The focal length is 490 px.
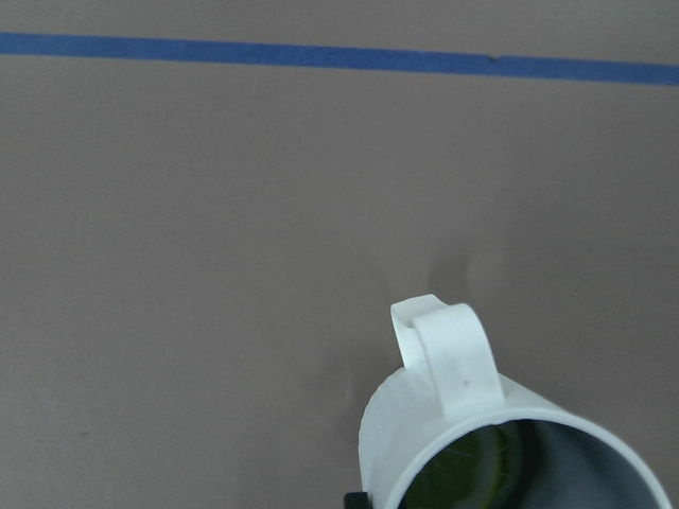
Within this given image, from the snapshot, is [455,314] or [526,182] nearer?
[455,314]

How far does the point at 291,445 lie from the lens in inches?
9.33

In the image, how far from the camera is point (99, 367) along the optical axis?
23.3 centimetres

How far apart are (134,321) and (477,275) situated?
0.17m

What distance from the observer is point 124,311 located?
0.764ft

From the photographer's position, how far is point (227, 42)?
0.756 ft

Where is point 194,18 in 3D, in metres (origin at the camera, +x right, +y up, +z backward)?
(-0.068, 0.111, -0.230)

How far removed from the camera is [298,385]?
236 mm

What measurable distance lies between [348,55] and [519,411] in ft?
0.56

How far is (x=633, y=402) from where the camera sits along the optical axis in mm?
241

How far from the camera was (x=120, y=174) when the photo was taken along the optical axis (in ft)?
0.76

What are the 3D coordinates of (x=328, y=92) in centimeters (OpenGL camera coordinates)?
(-0.6, 7.8, -23.3)

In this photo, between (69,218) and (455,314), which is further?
(69,218)

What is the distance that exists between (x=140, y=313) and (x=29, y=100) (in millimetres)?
112

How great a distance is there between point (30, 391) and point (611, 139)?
0.992 ft

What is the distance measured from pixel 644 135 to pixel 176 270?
23.3 centimetres

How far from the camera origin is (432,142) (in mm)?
235

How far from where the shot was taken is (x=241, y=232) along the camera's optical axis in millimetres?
233

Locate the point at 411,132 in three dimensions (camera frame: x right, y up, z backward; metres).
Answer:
(0.034, 0.059, -0.234)

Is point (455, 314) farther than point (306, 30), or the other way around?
point (306, 30)

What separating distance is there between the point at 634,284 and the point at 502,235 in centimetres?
7.0
